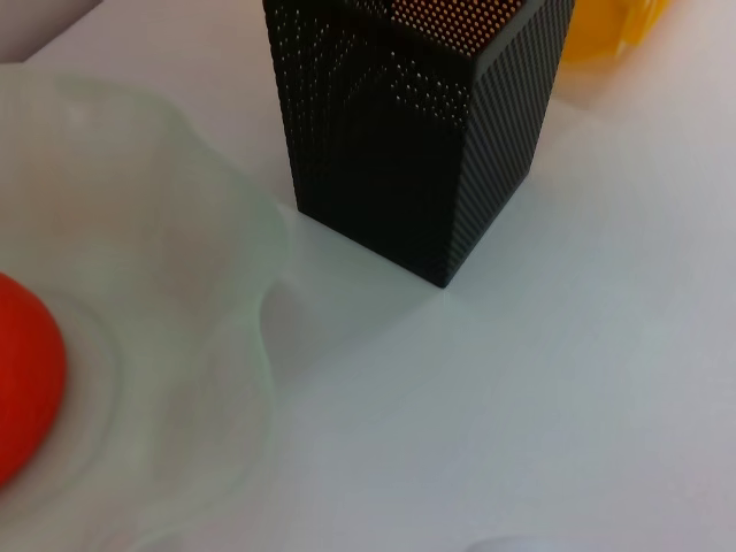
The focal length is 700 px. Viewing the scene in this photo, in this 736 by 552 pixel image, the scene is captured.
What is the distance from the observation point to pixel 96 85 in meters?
0.253

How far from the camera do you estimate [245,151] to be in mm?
306

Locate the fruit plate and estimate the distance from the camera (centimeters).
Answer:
(138, 263), 27.0 centimeters

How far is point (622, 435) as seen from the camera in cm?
23.4

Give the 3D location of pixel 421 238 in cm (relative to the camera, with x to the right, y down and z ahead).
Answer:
(2.2, -1.4, 24.7)

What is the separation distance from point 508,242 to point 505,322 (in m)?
0.036

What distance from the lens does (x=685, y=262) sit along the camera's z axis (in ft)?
0.883

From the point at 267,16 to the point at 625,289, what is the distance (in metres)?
0.160

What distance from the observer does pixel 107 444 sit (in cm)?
23.7

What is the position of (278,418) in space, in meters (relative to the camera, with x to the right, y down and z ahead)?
(-0.028, 0.048, 0.240)

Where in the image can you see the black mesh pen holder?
(421, 138)

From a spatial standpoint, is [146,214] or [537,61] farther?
[146,214]

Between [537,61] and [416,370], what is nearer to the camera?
[537,61]

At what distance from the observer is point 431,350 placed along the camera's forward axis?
0.828 feet

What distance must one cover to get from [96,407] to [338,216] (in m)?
0.111

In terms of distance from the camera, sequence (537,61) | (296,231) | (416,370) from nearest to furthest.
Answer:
(537,61), (416,370), (296,231)

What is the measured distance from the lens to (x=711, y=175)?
29.1 cm

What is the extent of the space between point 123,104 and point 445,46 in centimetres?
13.1

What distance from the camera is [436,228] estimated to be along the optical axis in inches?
9.31
